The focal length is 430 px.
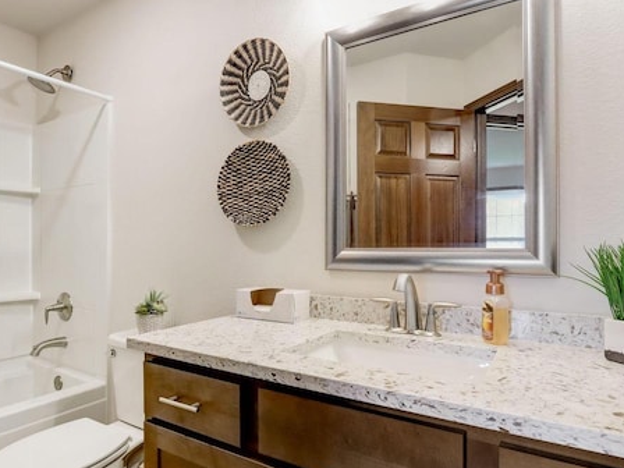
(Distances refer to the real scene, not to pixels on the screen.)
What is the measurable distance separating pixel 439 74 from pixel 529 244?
0.56m

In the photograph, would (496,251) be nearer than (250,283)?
Yes

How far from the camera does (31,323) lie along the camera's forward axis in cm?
241

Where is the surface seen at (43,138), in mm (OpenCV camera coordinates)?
(-1602, -569, 2443)

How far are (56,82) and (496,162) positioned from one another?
1843 mm

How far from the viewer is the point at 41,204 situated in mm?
2427

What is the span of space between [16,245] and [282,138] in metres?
1.86

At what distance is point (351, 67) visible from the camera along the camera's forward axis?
1.44 meters

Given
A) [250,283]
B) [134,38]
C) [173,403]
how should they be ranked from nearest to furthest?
[173,403] < [250,283] < [134,38]

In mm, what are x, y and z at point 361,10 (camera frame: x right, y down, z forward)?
(155, -725, 1430)

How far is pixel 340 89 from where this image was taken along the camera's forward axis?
4.76ft

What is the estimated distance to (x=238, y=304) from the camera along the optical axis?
4.83 feet

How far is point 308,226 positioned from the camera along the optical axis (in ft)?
5.01

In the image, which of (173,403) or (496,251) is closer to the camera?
(173,403)

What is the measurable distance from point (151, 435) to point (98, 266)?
51.0 inches

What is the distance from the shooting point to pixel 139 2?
2024mm

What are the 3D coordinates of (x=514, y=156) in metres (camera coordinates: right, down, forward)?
(0.53, -0.20, 1.20)

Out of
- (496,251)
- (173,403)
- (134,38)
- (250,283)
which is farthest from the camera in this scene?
(134,38)

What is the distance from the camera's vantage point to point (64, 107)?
2349 millimetres

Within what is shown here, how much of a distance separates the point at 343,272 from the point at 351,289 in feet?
0.20

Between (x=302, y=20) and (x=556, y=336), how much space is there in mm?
1269

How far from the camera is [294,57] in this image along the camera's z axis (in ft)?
5.12

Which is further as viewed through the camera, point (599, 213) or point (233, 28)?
point (233, 28)
